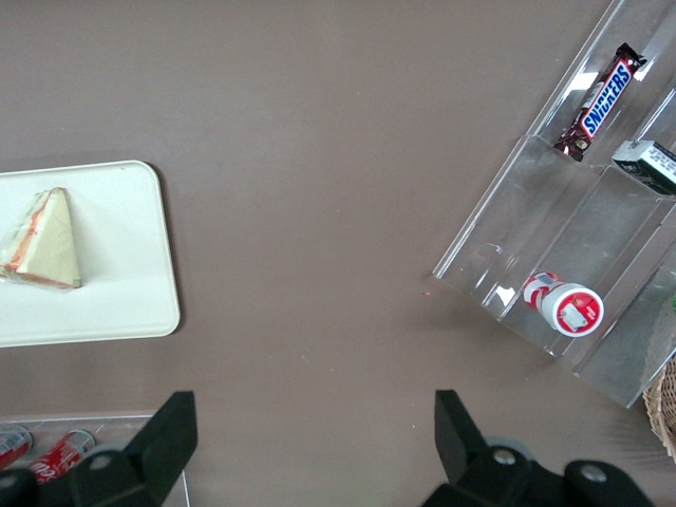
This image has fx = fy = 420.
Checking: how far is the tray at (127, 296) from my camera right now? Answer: 63.0 cm from the camera.
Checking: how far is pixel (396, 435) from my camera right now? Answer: 64.6 cm from the camera.
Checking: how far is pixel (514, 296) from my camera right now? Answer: 58.1 cm from the camera.
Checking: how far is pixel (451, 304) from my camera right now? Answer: 60.6 cm from the camera.
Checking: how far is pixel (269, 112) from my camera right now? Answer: 57.5 cm from the camera.
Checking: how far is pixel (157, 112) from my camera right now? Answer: 58.7 cm from the camera.
